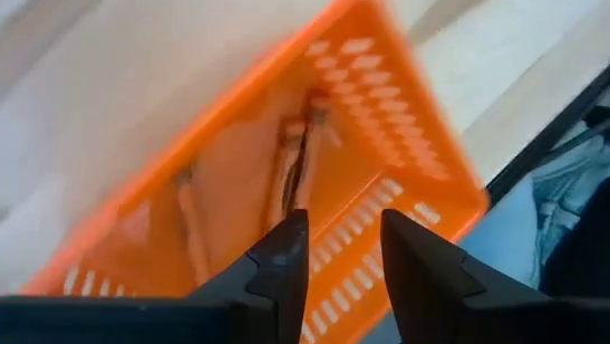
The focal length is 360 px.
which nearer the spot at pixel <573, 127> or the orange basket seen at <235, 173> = the orange basket seen at <235, 173>
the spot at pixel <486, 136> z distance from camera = 23 cm
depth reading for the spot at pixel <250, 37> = 15 cm
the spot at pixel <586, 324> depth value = 4 cm
